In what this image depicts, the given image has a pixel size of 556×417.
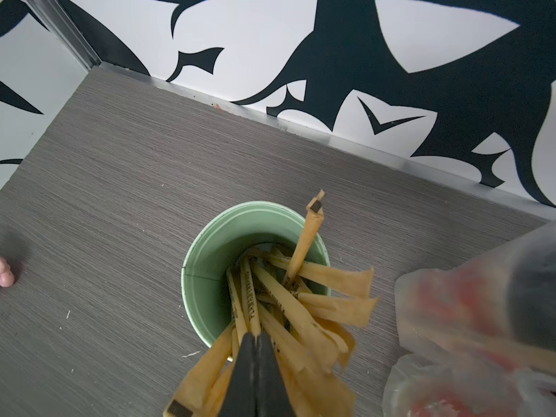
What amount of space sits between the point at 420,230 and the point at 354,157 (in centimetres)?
13.1

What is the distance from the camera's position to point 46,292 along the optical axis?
0.310 m

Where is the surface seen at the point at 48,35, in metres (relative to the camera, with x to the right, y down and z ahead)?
(-0.434, -0.306, 0.407)

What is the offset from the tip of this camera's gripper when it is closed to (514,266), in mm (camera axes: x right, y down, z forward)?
(147, -19, 57)

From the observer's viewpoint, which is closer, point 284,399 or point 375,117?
point 284,399

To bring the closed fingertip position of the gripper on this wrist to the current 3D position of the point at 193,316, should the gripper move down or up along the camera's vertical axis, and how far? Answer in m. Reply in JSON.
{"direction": "down", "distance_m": 0.019}

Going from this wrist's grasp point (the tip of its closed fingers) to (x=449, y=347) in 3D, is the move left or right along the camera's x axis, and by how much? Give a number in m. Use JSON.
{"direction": "right", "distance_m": 0.136}

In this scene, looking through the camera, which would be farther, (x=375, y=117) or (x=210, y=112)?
(x=210, y=112)

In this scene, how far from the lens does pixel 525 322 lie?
13.4 cm

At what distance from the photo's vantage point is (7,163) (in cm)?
41.2

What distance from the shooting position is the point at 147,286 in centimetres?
31.1

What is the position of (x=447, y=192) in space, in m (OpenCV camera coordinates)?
(0.236, -0.021, 0.352)

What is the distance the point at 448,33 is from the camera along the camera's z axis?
23.7 centimetres

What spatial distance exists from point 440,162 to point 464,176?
4.1 centimetres

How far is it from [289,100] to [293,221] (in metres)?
0.256

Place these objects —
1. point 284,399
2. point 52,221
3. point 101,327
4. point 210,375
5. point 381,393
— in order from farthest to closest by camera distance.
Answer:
1. point 52,221
2. point 101,327
3. point 381,393
4. point 210,375
5. point 284,399

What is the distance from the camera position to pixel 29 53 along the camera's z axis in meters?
0.389

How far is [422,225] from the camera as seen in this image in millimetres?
336

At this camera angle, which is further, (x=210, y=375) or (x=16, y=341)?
(x=16, y=341)

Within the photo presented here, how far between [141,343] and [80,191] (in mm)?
254

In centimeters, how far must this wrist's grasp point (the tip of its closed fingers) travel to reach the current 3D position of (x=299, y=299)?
5.9

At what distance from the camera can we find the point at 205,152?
0.380m

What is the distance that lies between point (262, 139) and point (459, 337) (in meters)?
0.322

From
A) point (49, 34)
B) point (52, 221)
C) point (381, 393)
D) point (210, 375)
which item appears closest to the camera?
point (210, 375)

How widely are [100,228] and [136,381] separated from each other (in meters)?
0.208

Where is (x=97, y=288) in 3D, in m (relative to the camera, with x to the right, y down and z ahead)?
(-0.258, 0.107, 0.311)

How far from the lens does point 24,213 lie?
35.0cm
